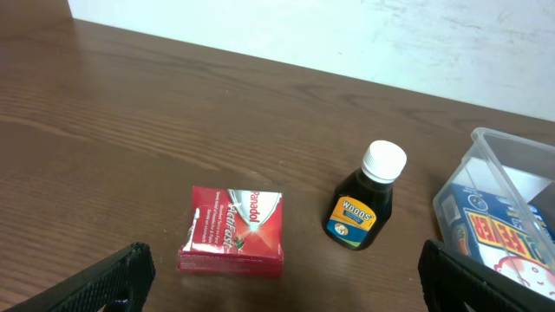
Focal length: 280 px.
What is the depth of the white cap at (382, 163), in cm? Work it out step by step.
Real size ~ 3.3 cm
Edge pixels: (374, 179), (393, 143)
Apparent size = sqrt((393 - 374)**2 + (179 - 143)**2) = 41 px
Depth = focal length * real size / apparent size = 280 * 3.3 / 41 = 22.5 cm
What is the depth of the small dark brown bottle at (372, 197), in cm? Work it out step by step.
Real size ~ 4.7 cm
Edge pixels: (346, 179), (391, 211)
Apparent size = sqrt((391 - 346)**2 + (211 - 179)**2) = 55 px
Depth = focal length * real size / apparent size = 280 * 4.7 / 55 = 23.9 cm
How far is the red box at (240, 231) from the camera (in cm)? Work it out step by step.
Real size ~ 7.7 cm
Edge pixels: (189, 229), (281, 233)
Apparent size = sqrt((281 - 189)**2 + (233 - 229)**2) = 92 px
Depth = focal length * real size / apparent size = 280 * 7.7 / 92 = 23.4 cm
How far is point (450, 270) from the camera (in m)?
0.079
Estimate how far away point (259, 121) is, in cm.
41.9
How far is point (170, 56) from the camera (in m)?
0.539
